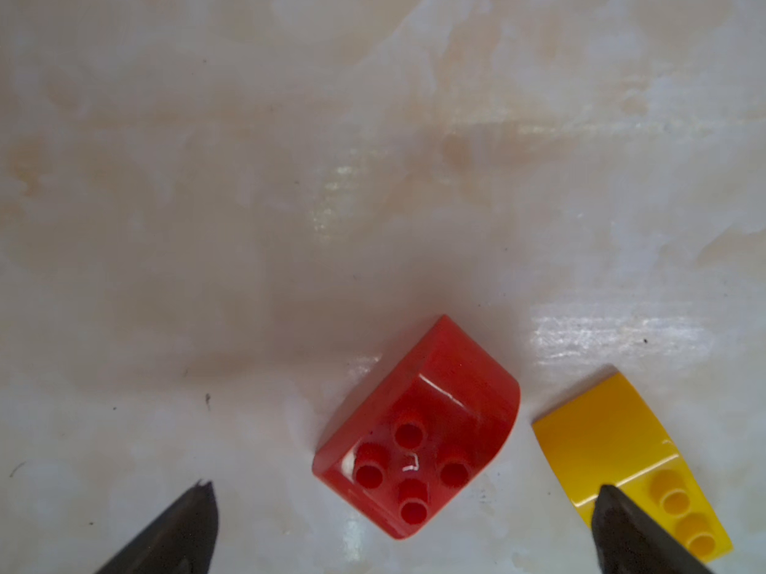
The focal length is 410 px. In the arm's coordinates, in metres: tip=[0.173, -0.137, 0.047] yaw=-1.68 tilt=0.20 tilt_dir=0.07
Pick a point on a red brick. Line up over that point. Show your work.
Red brick: pixel (416, 456)
Where the gripper would land: (402, 453)
Offset right in the picture ~ 0.004 m
Offset up in the picture ~ -0.002 m
Picture right, in the arm's axes = (cos(yaw), sin(yaw)) = (cos(-1.68), sin(-1.68)) = (-0.109, -0.994)
Picture up, in the arm's axes = (-sin(yaw), cos(yaw)) = (0.994, -0.109)
Move = offset right * picture right + offset up * picture up = 0.004 * (-0.109, -0.994) + (-0.002) * (0.994, -0.109) = (-0.002, -0.004) m
New position = tip + move = (0.173, -0.137) + (-0.002, -0.004) = (0.171, -0.141) m
Length of the move = sqrt((-0.002)**2 + (-0.004)**2) = 0.004 m
Lined up already (within 0.02 m)? 0.004 < 0.02, so yes
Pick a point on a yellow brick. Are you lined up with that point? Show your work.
Yellow brick: pixel (607, 438)
Where the gripper would land: (402, 453)
Offset right in the picture ~ 0.058 m
Offset up in the picture ~ -0.001 m
Picture right, in the arm's axes = (cos(yaw), sin(yaw)) = (cos(-1.68), sin(-1.68)) = (-0.109, -0.994)
Picture up, in the arm's axes = (-sin(yaw), cos(yaw)) = (0.994, -0.109)
Move = offset right * picture right + offset up * picture up = 0.058 * (-0.109, -0.994) + (-0.001) * (0.994, -0.109) = (-0.007, -0.058) m
New position = tip + move = (0.173, -0.137) + (-0.007, -0.058) = (0.166, -0.195) m
Length of the move = sqrt((-0.007)**2 + (-0.058)**2) = 0.058 m
Lined up (within 0.02 m)? 0.058 >= 0.02, so no
